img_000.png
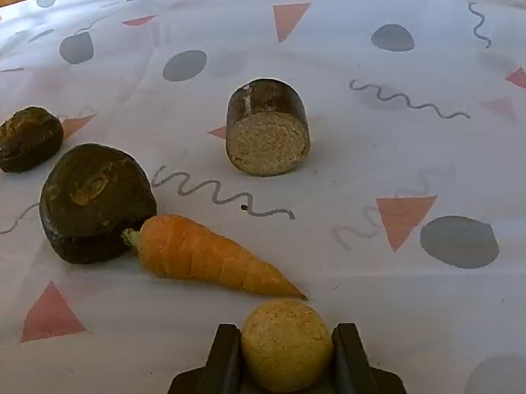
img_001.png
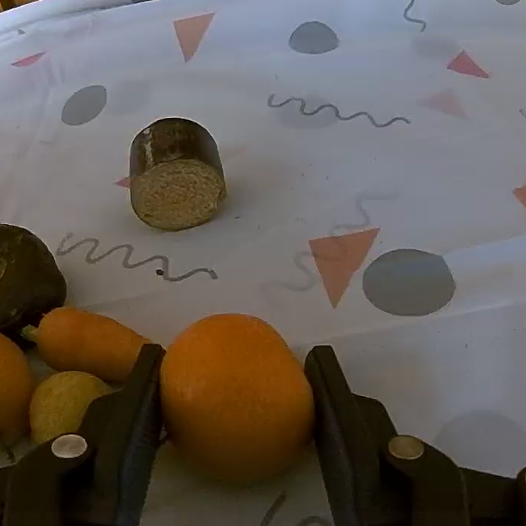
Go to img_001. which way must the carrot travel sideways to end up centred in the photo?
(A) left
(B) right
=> (B)
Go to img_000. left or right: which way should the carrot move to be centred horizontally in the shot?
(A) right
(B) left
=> (A)
